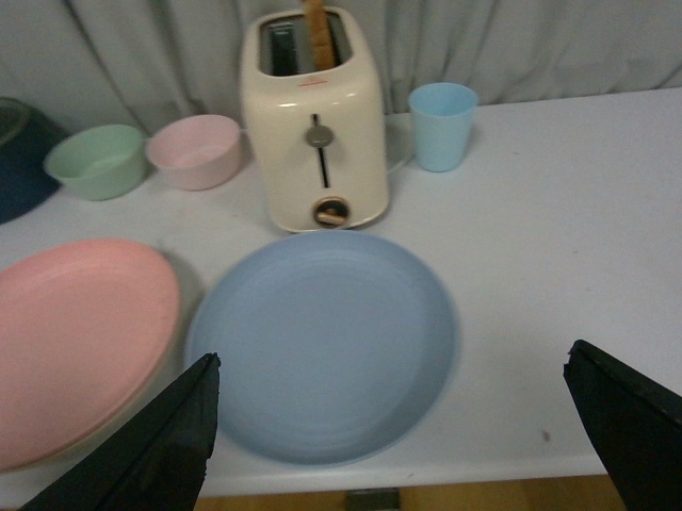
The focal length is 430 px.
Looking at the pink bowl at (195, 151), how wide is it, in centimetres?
My estimate is 11.6 cm.
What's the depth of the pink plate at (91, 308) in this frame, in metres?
Depth: 0.424 m.
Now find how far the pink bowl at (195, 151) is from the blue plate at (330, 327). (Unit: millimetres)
I get 346 mm.
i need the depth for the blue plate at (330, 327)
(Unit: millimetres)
It's about 383 mm away.
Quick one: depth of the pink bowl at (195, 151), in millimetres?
About 581 mm.
